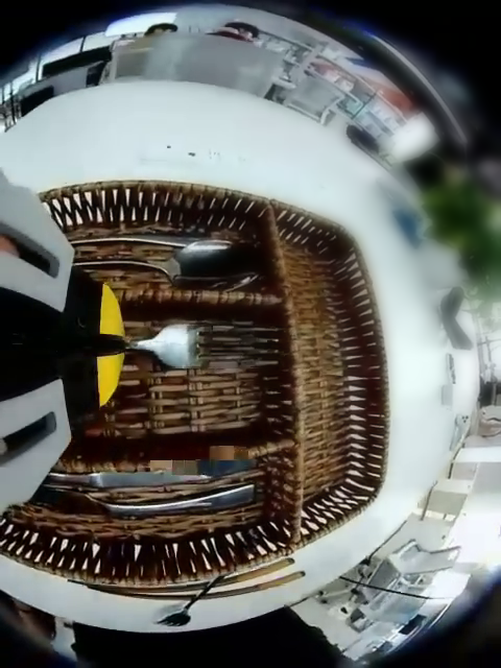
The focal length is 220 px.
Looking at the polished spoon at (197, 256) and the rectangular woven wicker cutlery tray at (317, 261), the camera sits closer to the polished spoon.
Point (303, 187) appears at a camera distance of 23.9 centimeters.
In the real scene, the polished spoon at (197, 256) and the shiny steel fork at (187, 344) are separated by 6.6 centimeters, point to point.
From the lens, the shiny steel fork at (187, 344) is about 12.3 centimeters away.
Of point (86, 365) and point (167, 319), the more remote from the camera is point (167, 319).
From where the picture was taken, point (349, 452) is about 17.2 centimeters away.
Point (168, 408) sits 13.1 centimeters from the camera.
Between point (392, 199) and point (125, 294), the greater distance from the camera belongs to point (392, 199).
